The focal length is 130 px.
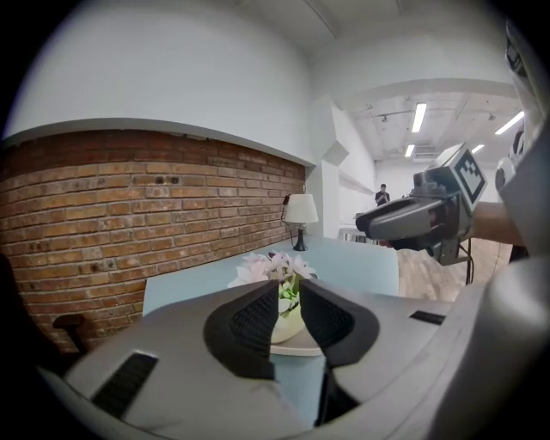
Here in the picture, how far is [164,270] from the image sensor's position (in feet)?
1.514

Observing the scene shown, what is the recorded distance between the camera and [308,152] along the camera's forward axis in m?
1.020

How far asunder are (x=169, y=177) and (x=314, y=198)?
3.530ft

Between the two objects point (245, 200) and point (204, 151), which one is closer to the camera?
point (204, 151)

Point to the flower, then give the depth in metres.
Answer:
[273, 265], 0.236 metres

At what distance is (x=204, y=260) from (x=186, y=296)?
276 mm

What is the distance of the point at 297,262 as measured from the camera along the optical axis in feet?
0.818

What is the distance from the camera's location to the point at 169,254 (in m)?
0.485

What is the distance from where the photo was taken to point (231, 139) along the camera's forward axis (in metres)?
0.595

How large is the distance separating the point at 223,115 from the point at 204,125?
0.395ft

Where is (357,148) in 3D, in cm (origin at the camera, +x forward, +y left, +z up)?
(244.5, -166.7, 152.1)

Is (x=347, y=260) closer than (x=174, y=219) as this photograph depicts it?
No

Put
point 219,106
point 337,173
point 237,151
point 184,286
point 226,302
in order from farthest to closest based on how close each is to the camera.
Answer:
point 337,173 → point 237,151 → point 219,106 → point 184,286 → point 226,302

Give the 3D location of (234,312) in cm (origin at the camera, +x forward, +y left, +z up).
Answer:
(6.4, 2.8, -5.6)

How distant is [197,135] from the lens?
500 mm

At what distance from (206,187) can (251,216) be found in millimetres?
320

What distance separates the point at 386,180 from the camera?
13.534 feet

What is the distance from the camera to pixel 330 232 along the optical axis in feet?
4.045
